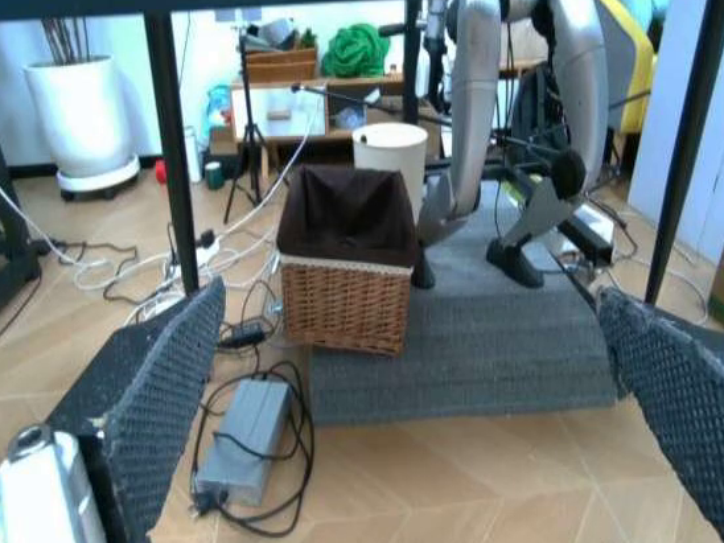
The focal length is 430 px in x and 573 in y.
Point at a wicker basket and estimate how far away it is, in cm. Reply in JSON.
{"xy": [342, 304], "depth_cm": 99.5}
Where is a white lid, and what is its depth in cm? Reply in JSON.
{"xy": [383, 135], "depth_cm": 141.0}
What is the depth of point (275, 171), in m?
2.38
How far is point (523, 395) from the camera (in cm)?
104.3
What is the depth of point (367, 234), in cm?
134.5
